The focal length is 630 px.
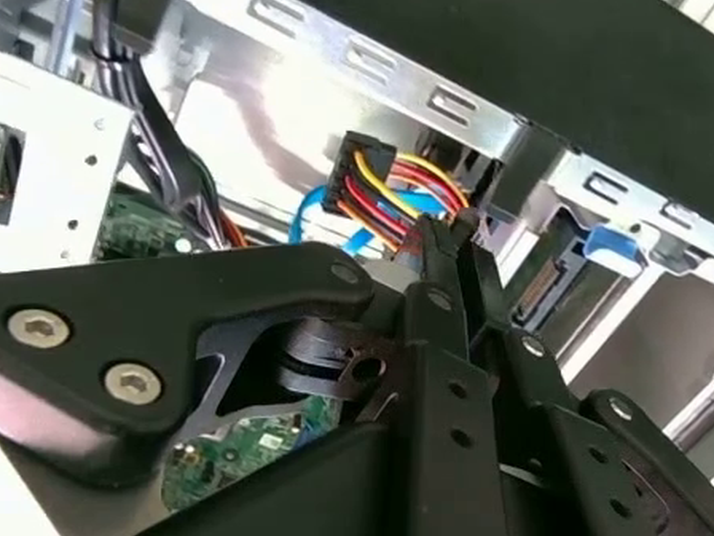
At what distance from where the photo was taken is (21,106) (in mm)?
158

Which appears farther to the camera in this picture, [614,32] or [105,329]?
[614,32]

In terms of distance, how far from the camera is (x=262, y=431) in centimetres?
41.4

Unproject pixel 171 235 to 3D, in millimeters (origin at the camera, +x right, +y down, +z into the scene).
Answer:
(-97, -17, 341)

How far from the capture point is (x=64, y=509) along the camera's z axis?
67 millimetres

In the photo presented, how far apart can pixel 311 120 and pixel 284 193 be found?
0.043 metres

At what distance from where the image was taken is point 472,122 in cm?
15.3

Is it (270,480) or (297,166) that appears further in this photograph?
(297,166)

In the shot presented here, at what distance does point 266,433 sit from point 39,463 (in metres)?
0.357

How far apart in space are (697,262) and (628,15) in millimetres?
85

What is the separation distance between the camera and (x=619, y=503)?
8.4 cm

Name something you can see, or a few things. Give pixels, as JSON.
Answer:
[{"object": "wired plug", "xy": [380, 198]}]

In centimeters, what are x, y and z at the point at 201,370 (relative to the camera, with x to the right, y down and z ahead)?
(-2.4, 1.6, 9.8)

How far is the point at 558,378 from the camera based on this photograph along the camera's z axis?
124 millimetres

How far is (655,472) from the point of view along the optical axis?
0.104 m

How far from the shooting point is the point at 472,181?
0.845 ft

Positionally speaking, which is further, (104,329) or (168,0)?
(168,0)

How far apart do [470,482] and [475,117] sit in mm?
99
